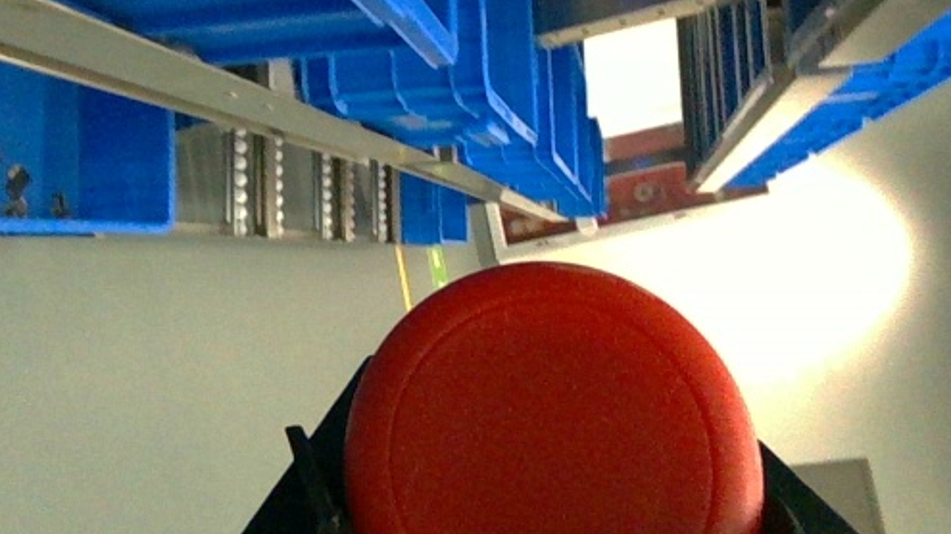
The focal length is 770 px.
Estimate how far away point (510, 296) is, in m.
0.075
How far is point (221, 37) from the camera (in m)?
0.452
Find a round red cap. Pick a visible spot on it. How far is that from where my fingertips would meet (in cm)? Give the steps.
Where the fingertips would meet: at (499, 376), depth: about 10.2 cm
Round red cap: at (558, 463), depth: about 7.1 cm
Forward = object depth - fingertip depth = 7.1 - 10.2 = -3.1 cm
Right of the fingertips: about 0.3 cm
Down from the fingertips: about 0.2 cm
Total distance = sqrt(forward^2 + right^2 + down^2) = sqrt((-3.1)^2 + 0.3^2 + 0.2^2) = 3.1 cm
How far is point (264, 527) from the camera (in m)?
0.068
